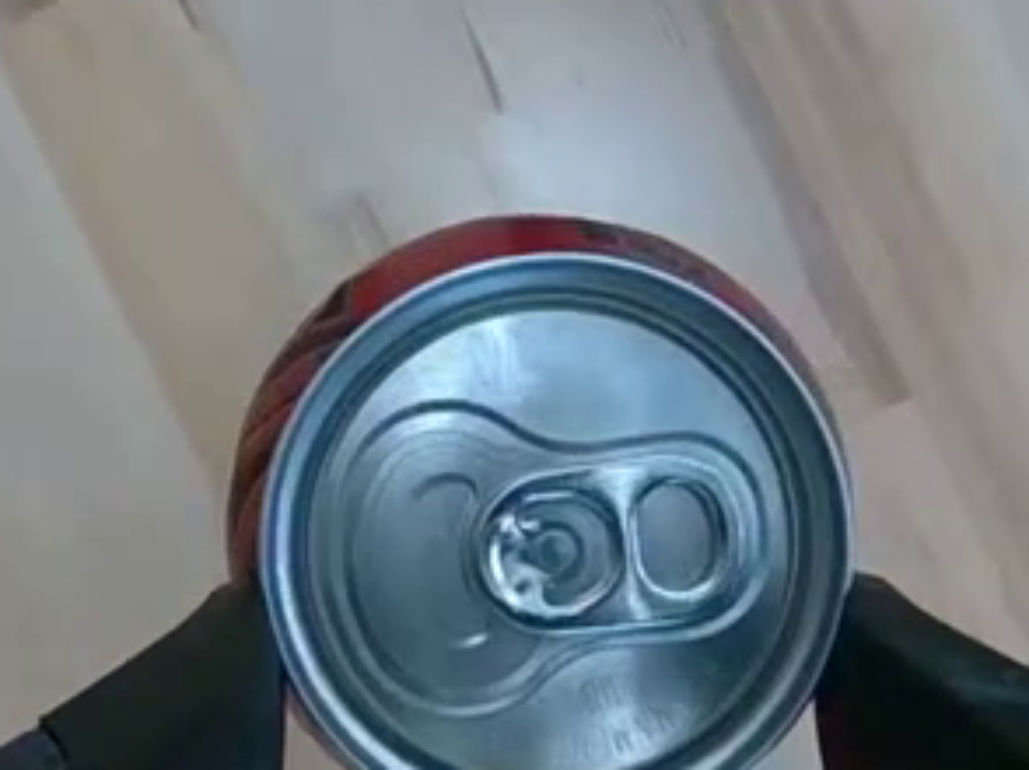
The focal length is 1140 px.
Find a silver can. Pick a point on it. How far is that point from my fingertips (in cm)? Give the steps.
Where the fingertips would meet: at (536, 638), depth ≈ 10.9 cm
Silver can: at (561, 502), depth ≈ 10.0 cm
Ahead = object depth - fingertip depth = 10.0 - 10.9 = -0.9 cm
Right of the fingertips ≈ 0.1 cm
Down from the fingertips ≈ -1.4 cm
Total distance = sqrt(ahead^2 + right^2 + down^2) = sqrt((-0.9)^2 + 0.1^2 + (-1.4)^2) = 1.7 cm
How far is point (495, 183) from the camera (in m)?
0.22
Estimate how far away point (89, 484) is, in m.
0.23
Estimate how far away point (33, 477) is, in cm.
23.2
